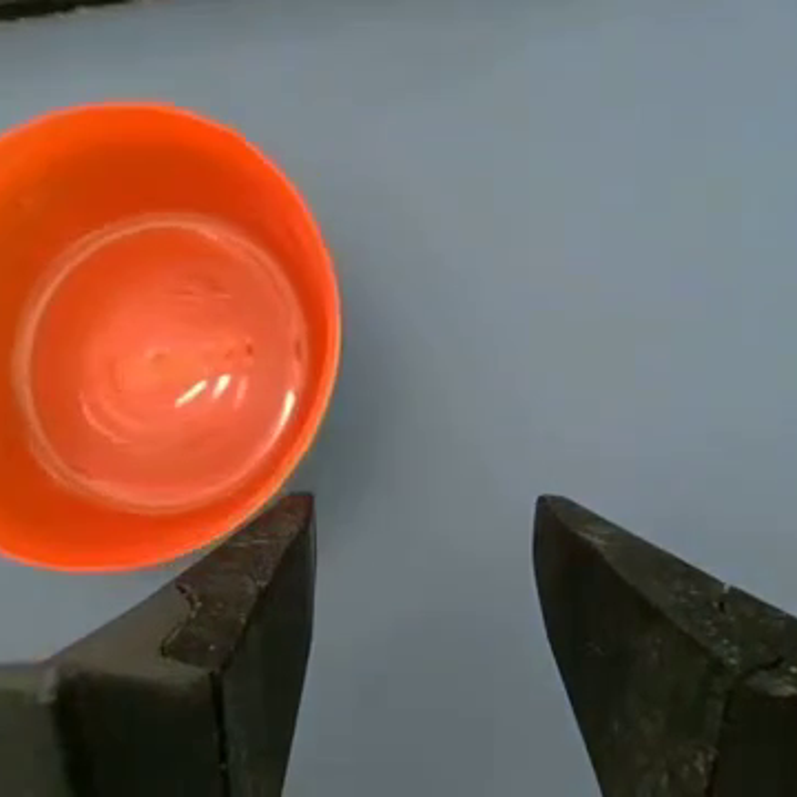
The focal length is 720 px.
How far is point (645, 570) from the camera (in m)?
0.078
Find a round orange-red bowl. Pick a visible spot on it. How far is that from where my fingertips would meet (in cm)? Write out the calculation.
Where the fingertips would meet: at (430, 527), depth: about 10.9 cm
Round orange-red bowl: at (109, 319), depth: about 21.2 cm
Ahead = object depth - fingertip depth = 21.2 - 10.9 = 10.3 cm
Right of the fingertips: about -8.5 cm
Down from the fingertips: about -4.4 cm
Distance = sqrt(ahead^2 + right^2 + down^2) = sqrt(10.3^2 + (-8.5)^2 + (-4.4)^2) = 14.1 cm
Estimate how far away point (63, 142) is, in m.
0.189
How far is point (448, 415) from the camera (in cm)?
22.4
